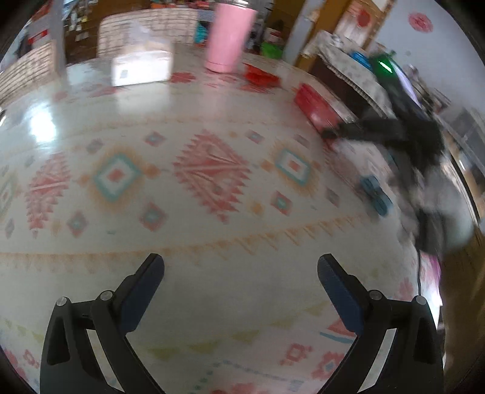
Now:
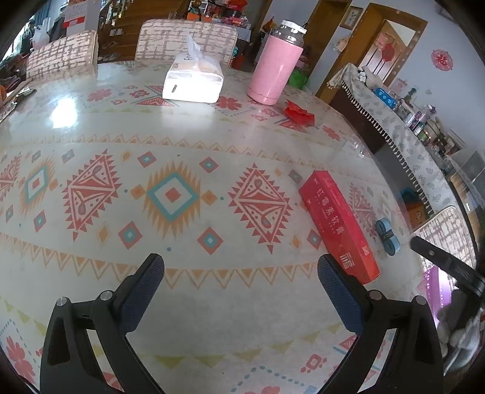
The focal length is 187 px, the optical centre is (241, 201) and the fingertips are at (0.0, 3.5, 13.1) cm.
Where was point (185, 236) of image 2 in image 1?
[126, 216]
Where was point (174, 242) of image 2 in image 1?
[116, 224]
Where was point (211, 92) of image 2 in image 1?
[159, 69]
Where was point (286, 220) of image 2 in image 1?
[243, 184]
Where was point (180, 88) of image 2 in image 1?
[128, 72]
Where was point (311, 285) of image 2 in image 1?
[280, 260]
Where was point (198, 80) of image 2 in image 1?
[145, 60]
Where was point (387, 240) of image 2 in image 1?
[376, 198]
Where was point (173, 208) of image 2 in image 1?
[116, 188]
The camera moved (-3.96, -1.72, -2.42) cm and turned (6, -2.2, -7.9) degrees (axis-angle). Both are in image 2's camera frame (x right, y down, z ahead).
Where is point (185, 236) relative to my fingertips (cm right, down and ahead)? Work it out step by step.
In image 1: (126, 216)
Lens distortion: too large to triangulate
Estimated depth: about 15.3 cm
Right of the camera: about -4.9 cm
Down from the camera: about 3.0 cm
From the fingertips = (right, down, depth) - fingertips = (-4.9, 3.0, 15.3) - (0.0, 3.5, 13.1) = (-4.9, -0.5, 2.2) cm
Is that point where the fingertips would close? no
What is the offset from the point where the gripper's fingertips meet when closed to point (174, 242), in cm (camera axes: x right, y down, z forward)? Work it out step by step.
In image 1: (116, 224)
Lens distortion: too large to triangulate
Estimated depth: about 14.7 cm
Right of the camera: about -5.7 cm
Down from the camera: about 3.4 cm
From the fingertips = (right, down, depth) - fingertips = (-5.7, 3.4, 14.7) - (0.0, 3.5, 13.1) = (-5.7, -0.1, 1.6) cm
Is that point where the fingertips would close? no
